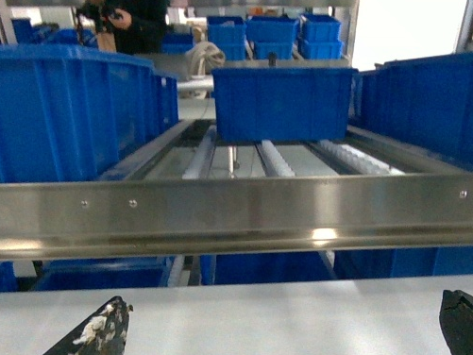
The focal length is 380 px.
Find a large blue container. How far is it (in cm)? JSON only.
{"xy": [258, 105], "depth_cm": 91.6}
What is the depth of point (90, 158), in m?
0.467
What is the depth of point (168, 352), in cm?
45.2
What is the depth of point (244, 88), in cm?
89.9
